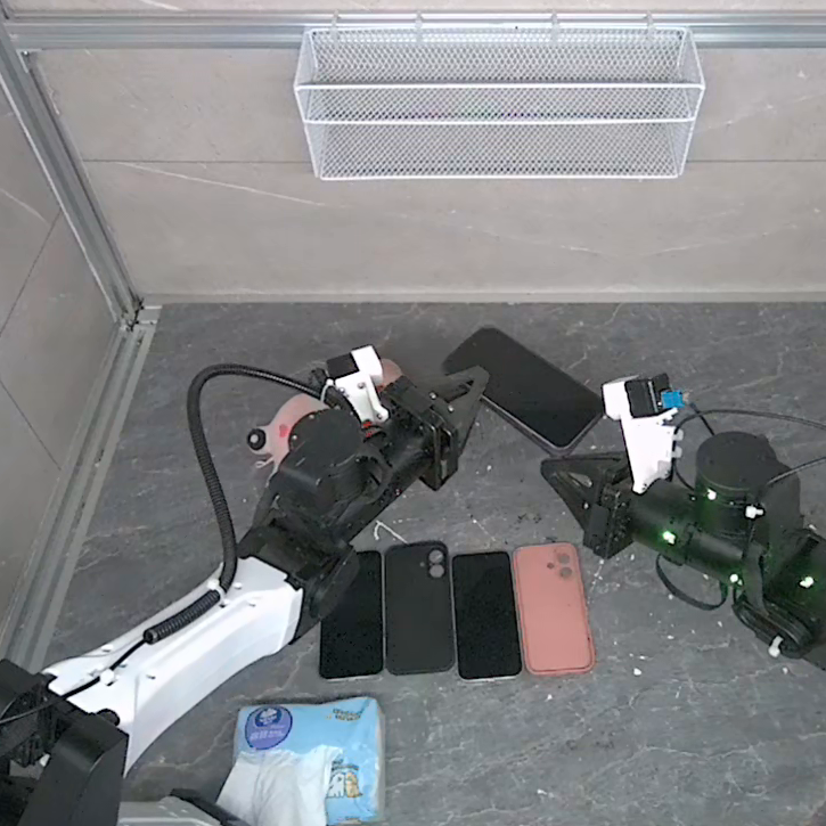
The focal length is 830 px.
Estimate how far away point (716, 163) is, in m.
1.09
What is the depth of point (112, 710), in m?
0.45
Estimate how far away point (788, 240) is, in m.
1.20
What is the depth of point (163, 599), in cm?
93.5
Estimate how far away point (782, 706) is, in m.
0.86
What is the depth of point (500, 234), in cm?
118.7
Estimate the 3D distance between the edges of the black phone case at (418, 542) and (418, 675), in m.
0.15
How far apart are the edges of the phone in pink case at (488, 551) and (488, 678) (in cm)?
14.0
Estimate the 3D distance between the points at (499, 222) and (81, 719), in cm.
86.8
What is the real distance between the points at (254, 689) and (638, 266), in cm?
77.1
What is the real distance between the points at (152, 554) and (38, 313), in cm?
33.5
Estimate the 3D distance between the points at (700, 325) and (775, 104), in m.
0.32
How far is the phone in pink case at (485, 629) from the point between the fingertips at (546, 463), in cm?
26.2
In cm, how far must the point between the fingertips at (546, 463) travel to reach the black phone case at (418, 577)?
28.3
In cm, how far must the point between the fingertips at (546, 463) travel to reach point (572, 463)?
4.0
